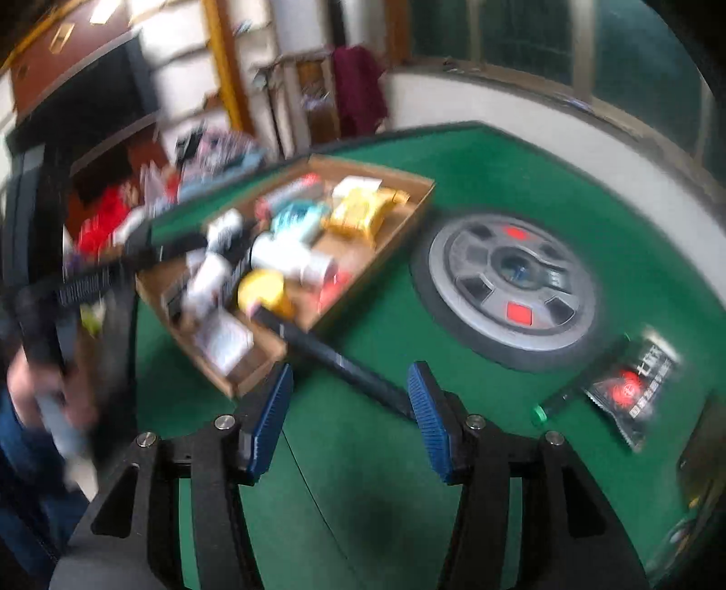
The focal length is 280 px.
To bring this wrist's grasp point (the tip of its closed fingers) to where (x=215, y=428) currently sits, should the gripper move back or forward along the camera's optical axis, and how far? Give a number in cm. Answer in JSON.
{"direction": "back", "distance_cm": 6.0}

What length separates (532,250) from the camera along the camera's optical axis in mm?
261

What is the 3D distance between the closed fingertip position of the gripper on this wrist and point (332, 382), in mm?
71

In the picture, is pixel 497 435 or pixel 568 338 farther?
pixel 568 338

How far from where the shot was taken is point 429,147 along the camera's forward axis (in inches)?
18.60

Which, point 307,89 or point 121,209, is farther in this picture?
point 121,209

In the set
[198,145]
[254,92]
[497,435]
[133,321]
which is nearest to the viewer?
[497,435]

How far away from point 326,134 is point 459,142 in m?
0.71

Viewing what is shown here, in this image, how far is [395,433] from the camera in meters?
0.17

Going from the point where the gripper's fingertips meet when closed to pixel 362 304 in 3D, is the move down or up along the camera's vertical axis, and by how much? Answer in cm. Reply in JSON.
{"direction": "up", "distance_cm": 3.3}

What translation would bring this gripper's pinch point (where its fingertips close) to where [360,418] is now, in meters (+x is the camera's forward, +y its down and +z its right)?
(0.046, 0.042, 0.007)

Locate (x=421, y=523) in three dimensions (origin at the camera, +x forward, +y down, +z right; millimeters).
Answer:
(125, 133, 44)

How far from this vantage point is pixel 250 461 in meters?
0.06

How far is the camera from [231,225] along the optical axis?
11.18 inches

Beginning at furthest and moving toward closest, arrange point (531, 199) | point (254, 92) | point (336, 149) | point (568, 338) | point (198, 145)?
point (254, 92), point (198, 145), point (336, 149), point (531, 199), point (568, 338)

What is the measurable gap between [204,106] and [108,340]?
6.008 ft

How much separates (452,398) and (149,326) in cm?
29.3

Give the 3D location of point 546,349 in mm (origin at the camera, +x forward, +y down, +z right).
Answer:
(186, 41, 161)

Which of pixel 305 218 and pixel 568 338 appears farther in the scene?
pixel 305 218

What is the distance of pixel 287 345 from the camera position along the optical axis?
183mm

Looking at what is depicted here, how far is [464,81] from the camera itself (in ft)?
3.50

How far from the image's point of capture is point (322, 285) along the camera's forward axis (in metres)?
0.23

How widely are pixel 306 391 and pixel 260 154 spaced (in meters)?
1.74

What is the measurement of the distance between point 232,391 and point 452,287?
19.7 cm

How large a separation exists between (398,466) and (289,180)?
0.36 meters

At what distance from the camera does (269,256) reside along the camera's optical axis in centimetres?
23.8

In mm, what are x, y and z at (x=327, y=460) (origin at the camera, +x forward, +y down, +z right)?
(159, 102, -13)
